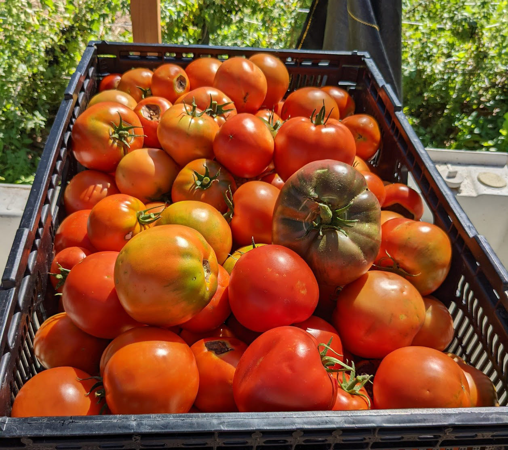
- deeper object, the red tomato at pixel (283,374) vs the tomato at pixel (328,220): The tomato
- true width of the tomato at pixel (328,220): 11cm
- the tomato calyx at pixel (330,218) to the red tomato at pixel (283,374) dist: 15cm
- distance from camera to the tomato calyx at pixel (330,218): 58cm
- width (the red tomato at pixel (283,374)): 8cm
